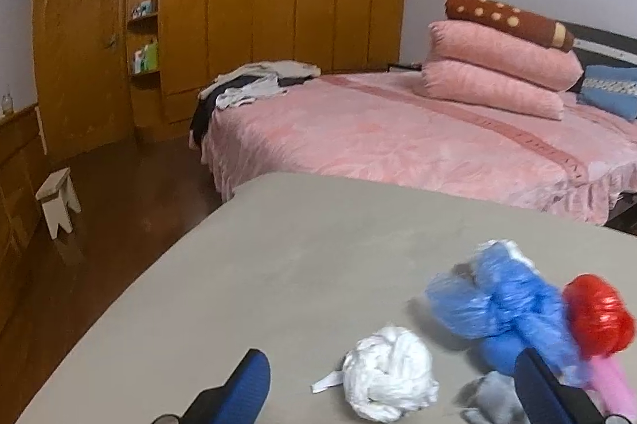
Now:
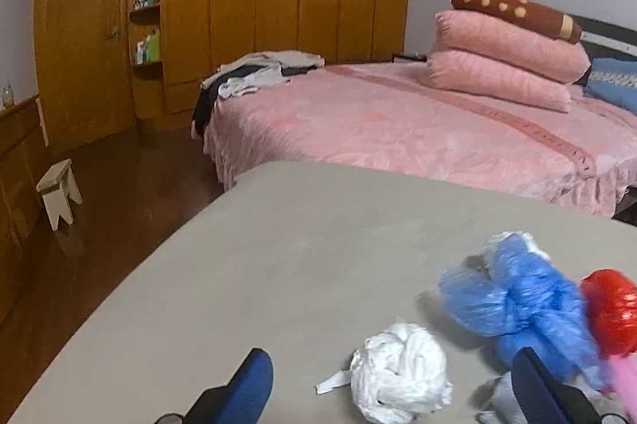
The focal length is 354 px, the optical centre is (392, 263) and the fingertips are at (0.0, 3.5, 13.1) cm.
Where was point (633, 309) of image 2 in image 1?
[612, 311]
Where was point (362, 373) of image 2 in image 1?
[353, 372]
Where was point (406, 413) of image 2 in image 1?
[394, 409]
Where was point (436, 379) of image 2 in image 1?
[422, 377]
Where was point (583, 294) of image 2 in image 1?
[564, 298]
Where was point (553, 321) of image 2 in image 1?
[534, 323]
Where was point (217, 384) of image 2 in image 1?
[213, 385]
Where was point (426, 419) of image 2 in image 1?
[414, 416]
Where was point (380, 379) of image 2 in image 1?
[370, 377]
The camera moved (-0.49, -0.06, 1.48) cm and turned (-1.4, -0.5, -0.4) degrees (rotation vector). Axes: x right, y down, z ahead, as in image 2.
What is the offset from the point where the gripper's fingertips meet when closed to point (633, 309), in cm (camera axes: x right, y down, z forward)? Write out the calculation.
Same point in image 1: (612, 311)
Lens distortion: too large to triangulate
Depth ~ 18.1 cm
Right of the camera ~ 15.0 cm
Down from the camera ~ 2.8 cm
From the fingertips = (right, down, depth) - fingertips = (15.0, 2.8, 18.1) - (0.0, 3.5, 13.1) = (15.0, -0.7, 5.0) cm
If I closed now, would that point be between the fingertips? no
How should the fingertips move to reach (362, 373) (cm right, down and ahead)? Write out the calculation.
Same point in image 1: (353, 372)
Lens distortion: too large to triangulate
Depth ~ 17.6 cm
Right of the camera ~ -1.6 cm
Down from the camera ~ 5.7 cm
From the fingertips = (right, down, depth) - fingertips = (-1.6, 5.7, 17.6) - (0.0, 3.5, 13.1) = (-1.6, 2.2, 4.5) cm
If I closed now, would that point be between the fingertips? no
